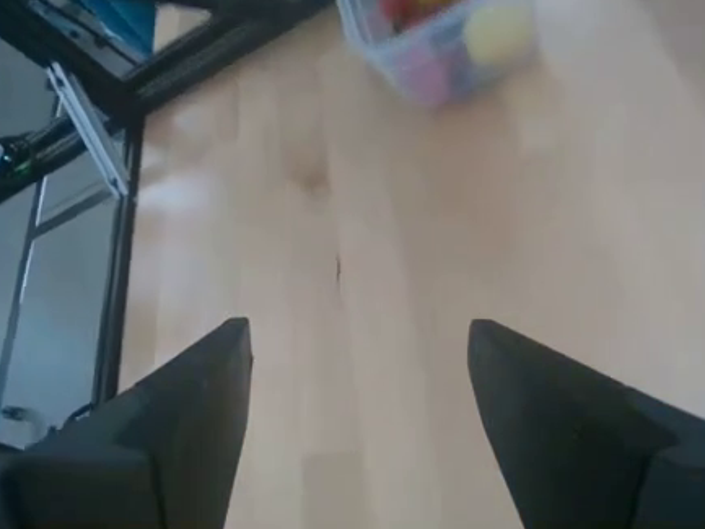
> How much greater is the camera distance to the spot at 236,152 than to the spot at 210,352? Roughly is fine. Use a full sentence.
Measured from the camera, the spot at 236,152 sits behind the spot at 210,352 by 414 millimeters.
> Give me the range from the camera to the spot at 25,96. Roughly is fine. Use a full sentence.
The depth of the spot at 25,96 is 2598 millimeters.
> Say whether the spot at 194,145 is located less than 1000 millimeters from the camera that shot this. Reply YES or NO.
YES
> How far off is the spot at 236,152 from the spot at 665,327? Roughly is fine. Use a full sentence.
A string stretched from the spot at 665,327 to the spot at 236,152 would measure 376 millimeters.
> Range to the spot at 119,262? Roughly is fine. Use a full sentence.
Measured from the camera, the spot at 119,262 is 527 millimeters away.
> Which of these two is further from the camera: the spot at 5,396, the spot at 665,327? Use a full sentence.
Between the spot at 5,396 and the spot at 665,327, the greater distance from the camera belongs to the spot at 5,396.
